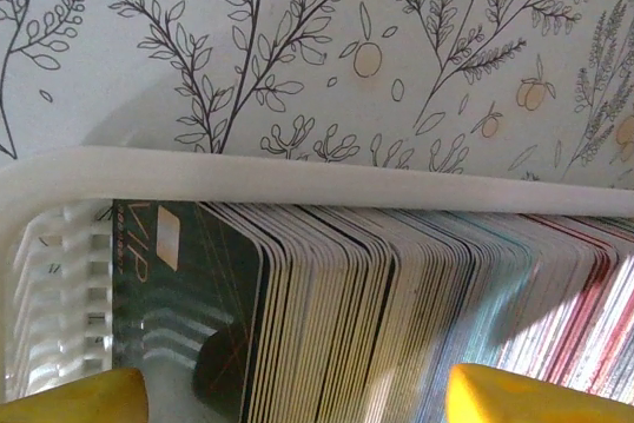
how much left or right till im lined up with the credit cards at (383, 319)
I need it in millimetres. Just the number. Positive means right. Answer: +15
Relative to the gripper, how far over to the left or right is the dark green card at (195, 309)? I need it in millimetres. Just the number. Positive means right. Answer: -19
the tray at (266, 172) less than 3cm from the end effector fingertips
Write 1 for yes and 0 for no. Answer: 0
